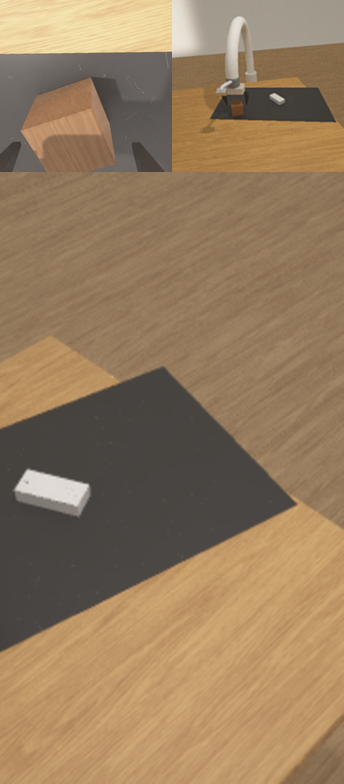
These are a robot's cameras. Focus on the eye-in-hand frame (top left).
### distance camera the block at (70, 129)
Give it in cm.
15.1 centimeters.

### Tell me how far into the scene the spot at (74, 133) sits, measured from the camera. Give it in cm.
15.2 centimeters.

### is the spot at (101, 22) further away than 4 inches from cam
Yes.

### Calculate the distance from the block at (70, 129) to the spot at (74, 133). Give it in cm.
0.4 centimeters.

